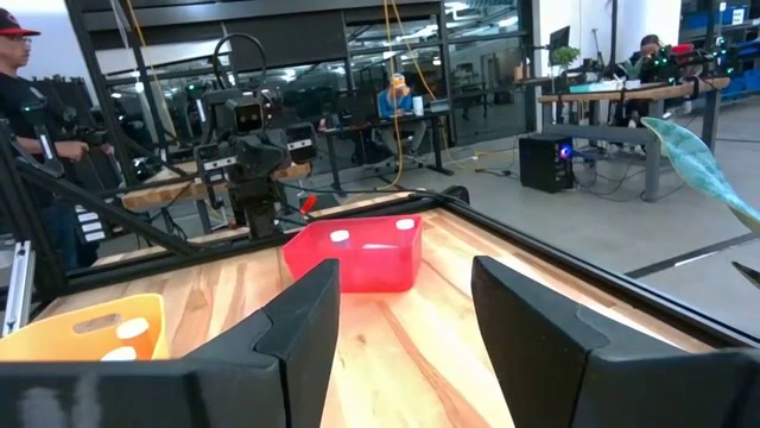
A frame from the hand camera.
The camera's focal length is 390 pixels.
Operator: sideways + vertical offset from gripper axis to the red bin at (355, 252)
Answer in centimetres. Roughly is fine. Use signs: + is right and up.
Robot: [-4, -17]
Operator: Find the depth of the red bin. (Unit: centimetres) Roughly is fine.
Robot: 50
